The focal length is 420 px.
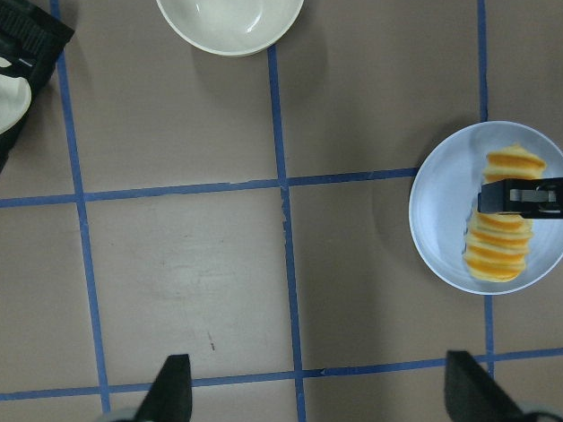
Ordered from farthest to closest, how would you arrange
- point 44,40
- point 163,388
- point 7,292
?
point 7,292 > point 44,40 > point 163,388

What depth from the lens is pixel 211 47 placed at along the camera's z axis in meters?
0.423

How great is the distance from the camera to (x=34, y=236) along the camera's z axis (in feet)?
1.636

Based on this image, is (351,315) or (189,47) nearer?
(189,47)

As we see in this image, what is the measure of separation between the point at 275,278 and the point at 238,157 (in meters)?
0.152

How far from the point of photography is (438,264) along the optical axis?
495mm

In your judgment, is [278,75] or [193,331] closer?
[278,75]

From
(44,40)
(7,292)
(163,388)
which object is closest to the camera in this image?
(163,388)

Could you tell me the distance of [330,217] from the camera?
50.0 centimetres

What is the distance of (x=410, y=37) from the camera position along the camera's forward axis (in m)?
0.467

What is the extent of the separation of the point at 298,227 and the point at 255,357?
174mm

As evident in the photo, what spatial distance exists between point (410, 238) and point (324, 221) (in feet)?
0.351

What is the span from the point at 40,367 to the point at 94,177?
249 millimetres

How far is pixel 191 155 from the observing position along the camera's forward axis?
48.6 centimetres

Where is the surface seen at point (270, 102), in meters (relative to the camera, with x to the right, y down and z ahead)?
(-0.013, -0.123, 0.477)

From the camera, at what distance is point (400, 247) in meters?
0.507

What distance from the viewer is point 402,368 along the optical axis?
1.735 feet

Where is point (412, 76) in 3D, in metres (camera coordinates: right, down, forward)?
(0.149, -0.153, 0.474)

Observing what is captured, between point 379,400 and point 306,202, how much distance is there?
0.274 m

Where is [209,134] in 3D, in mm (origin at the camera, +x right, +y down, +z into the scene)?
(-83, -87, 482)

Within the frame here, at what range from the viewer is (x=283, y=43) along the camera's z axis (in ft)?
1.531

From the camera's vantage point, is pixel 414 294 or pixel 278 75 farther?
pixel 414 294

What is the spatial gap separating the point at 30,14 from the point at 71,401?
0.453m
